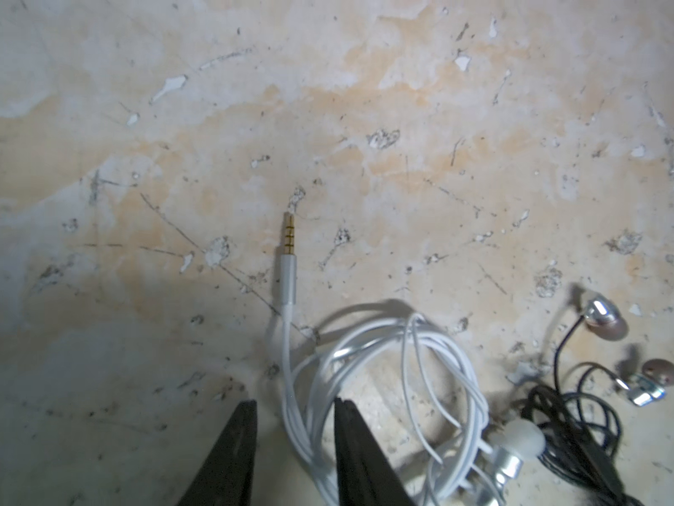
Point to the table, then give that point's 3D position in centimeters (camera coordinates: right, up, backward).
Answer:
(84, 131), at (-8.1, 3.7, -8.1)

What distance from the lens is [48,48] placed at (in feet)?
0.257

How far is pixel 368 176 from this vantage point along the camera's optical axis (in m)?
0.115

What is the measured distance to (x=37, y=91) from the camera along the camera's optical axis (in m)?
0.077

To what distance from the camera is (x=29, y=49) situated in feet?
0.251

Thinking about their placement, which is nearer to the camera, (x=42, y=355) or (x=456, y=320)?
(x=42, y=355)

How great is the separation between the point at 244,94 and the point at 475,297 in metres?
0.120

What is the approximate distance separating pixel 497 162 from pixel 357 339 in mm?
99

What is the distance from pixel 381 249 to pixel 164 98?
3.67 inches

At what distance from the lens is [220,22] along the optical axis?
9.8cm

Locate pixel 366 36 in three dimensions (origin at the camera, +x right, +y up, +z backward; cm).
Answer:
(1.1, 8.3, -11.8)

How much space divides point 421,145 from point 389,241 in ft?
0.136

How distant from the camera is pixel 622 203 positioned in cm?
16.4

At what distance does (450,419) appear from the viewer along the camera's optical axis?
120mm

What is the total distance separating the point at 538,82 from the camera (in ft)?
0.491

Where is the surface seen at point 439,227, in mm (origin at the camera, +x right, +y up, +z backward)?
(42, 10, -125)

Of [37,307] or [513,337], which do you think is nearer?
[37,307]

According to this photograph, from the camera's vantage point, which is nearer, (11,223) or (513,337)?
(11,223)
